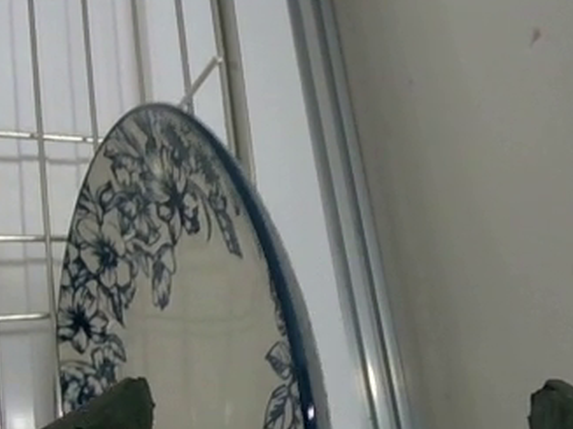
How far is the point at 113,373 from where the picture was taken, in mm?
around 278mm
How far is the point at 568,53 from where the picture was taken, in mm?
around 370mm
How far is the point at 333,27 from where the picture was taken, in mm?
around 554mm
